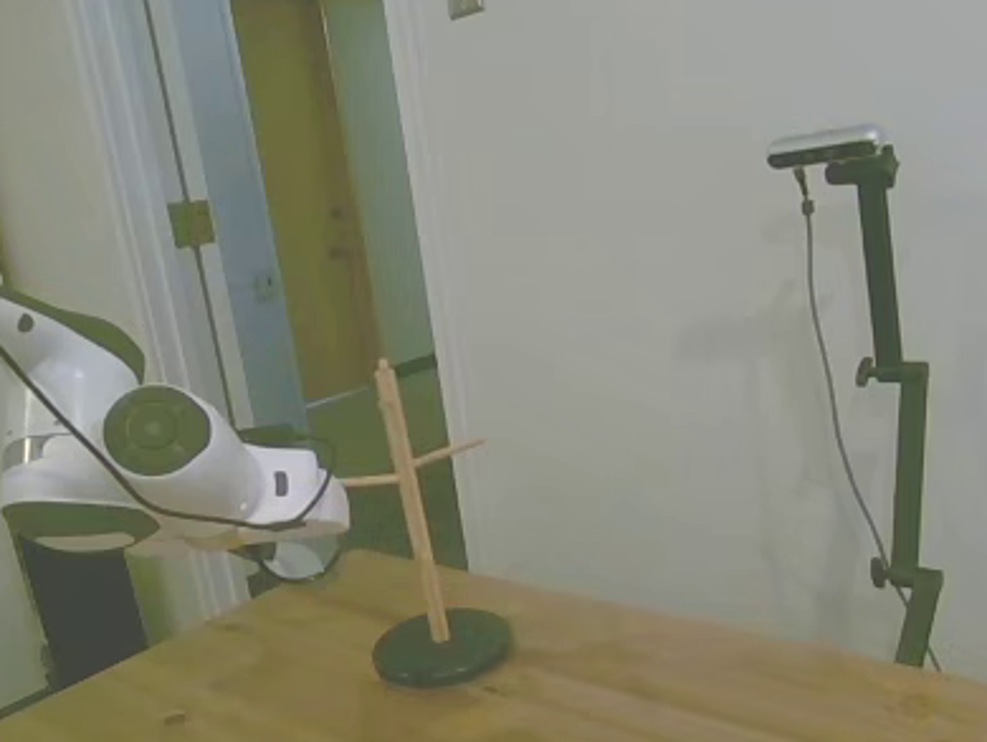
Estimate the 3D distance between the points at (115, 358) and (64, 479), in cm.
11.1
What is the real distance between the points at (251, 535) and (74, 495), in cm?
15.6
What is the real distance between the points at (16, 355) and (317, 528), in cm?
28.9
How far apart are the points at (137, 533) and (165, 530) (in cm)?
11.2
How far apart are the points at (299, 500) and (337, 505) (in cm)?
5.4
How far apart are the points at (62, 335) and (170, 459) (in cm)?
14.1
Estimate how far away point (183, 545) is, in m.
0.894
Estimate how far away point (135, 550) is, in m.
0.889
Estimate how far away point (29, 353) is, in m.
0.729
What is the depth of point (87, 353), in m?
0.749
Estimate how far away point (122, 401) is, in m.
0.697
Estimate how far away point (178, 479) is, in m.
0.694
